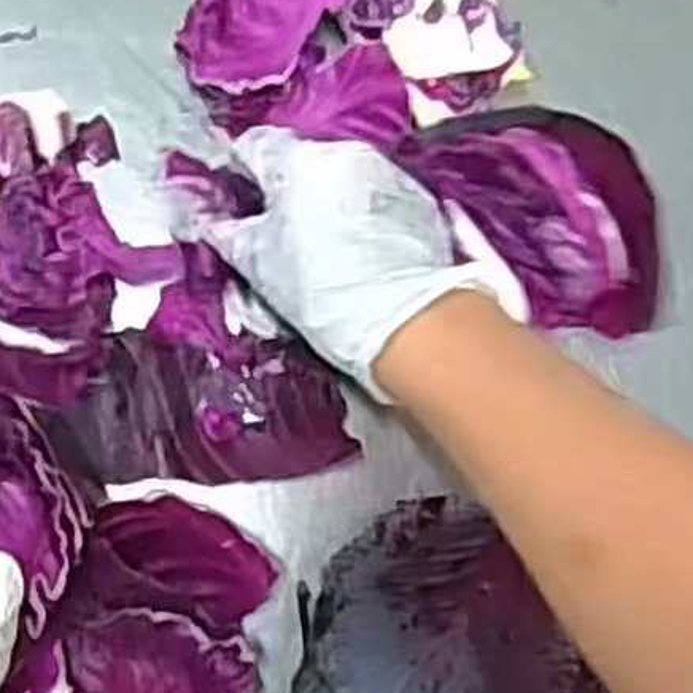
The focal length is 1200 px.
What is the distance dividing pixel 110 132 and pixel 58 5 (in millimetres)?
67

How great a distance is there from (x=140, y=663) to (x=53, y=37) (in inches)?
11.52

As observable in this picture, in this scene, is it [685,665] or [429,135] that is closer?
[685,665]

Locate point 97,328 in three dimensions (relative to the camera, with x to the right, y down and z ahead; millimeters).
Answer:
(-112, -8, 534)

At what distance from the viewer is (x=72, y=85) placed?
0.56 meters

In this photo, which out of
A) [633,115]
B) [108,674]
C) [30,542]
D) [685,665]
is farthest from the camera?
[633,115]

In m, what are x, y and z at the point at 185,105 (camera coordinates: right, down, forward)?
(-0.076, -0.113, 0.564)

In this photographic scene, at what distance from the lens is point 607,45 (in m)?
0.59

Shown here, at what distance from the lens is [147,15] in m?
0.57

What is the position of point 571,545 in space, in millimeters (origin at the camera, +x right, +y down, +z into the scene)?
(72, 65, 405)

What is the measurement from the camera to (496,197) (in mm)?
549

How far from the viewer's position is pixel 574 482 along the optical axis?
406 mm

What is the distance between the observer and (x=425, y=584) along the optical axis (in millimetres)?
545

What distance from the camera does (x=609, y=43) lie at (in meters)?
0.59

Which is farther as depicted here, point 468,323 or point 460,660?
point 460,660

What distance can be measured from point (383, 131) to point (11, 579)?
0.27 metres

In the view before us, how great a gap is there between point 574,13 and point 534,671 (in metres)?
0.31

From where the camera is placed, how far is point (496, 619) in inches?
21.39

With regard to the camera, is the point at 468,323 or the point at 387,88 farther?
the point at 387,88

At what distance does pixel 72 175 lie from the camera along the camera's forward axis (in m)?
0.54

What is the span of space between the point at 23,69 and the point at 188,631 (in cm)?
27.3

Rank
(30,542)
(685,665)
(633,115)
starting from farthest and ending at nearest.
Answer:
(633,115)
(30,542)
(685,665)
